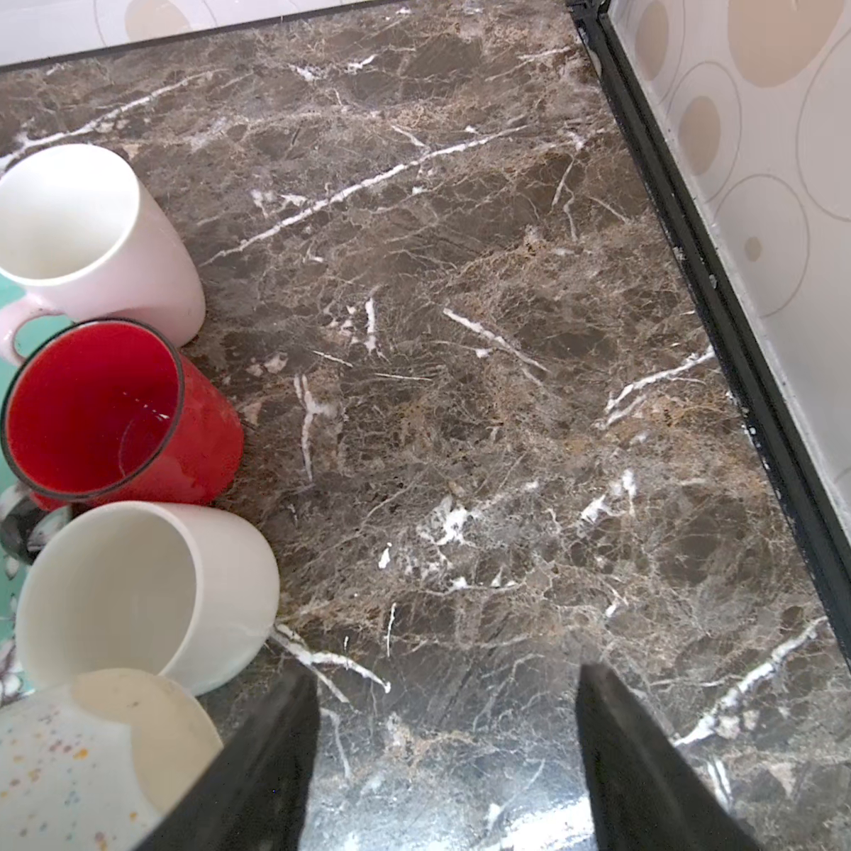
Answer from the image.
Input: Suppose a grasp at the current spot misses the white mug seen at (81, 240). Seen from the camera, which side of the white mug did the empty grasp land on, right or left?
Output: right
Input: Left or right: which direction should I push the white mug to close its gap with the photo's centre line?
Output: right
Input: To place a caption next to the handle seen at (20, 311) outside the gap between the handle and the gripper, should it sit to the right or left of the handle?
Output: left
